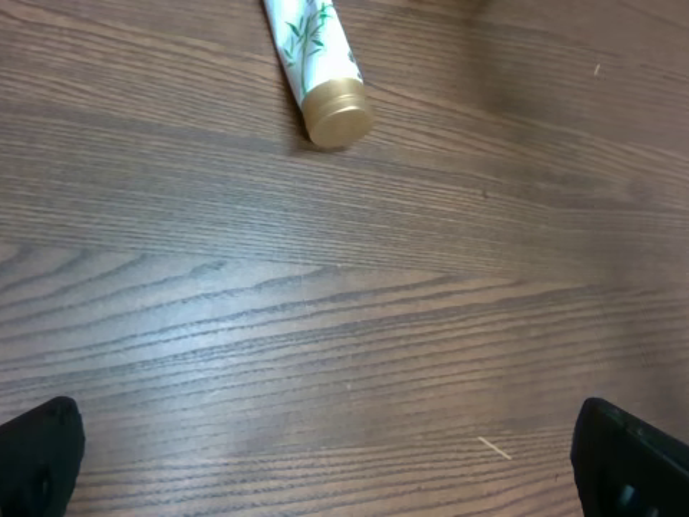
Question: What is the projected distance from the fingertips to the Pantene tube at pixel (310, 42) along the approach direction, in mm? A rough figure will do. Write numbers in words.
Answer: Two hundred ninety-five millimetres.

Question: up or down in the cam view to aim at the Pantene tube at pixel (310, 42)
Answer: Up.

Question: how much to nudge the hand left or right for the Pantene tube at pixel (310, 42)
Use mm. A rough figure will do. Write numbers in words.
Answer: Seven millimetres to the left.

